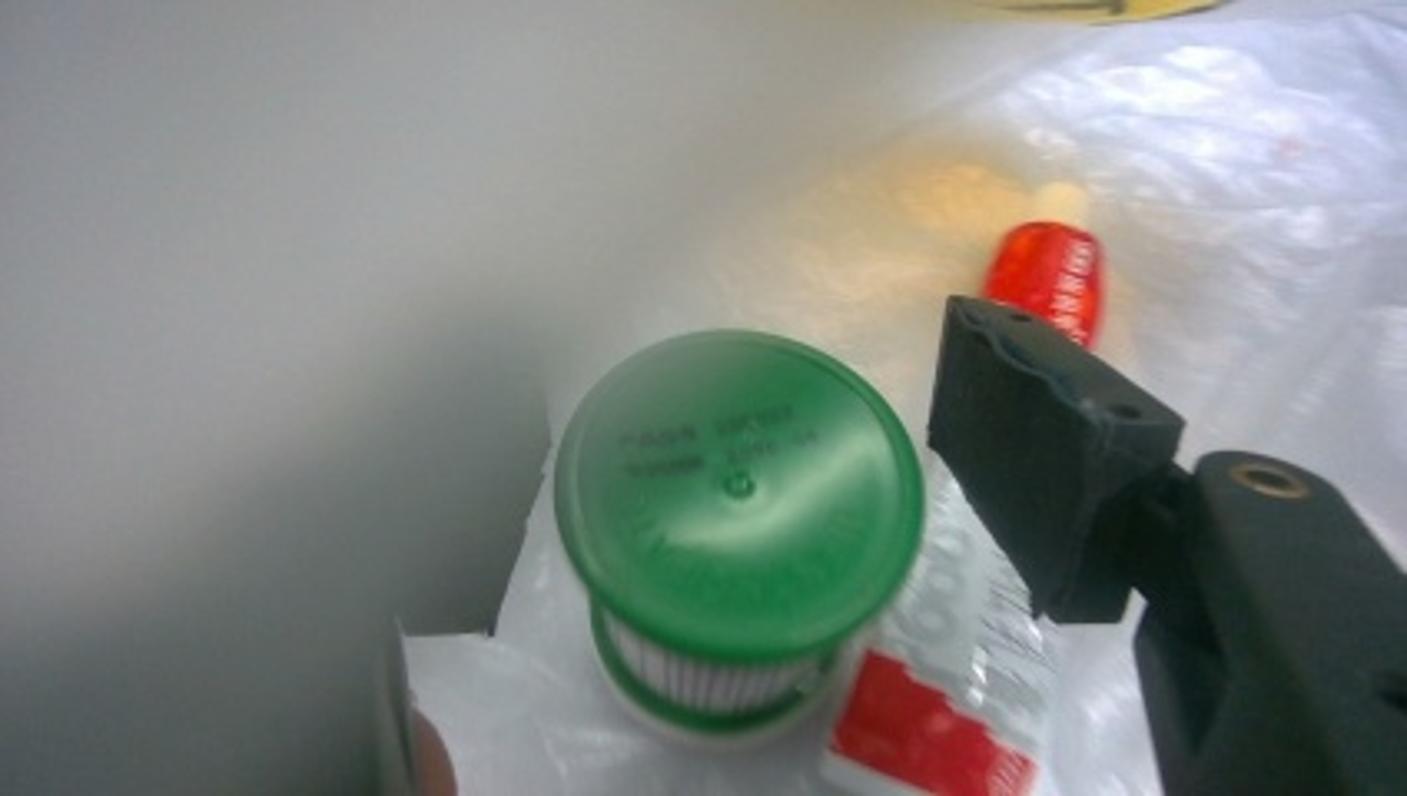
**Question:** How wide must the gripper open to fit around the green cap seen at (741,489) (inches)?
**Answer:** 1.5 in

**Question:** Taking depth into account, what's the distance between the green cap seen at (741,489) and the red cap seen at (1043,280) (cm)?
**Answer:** 10.1 cm

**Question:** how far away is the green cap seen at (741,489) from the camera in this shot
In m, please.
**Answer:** 0.074 m

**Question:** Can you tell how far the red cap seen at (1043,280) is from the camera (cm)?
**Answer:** 14.4 cm

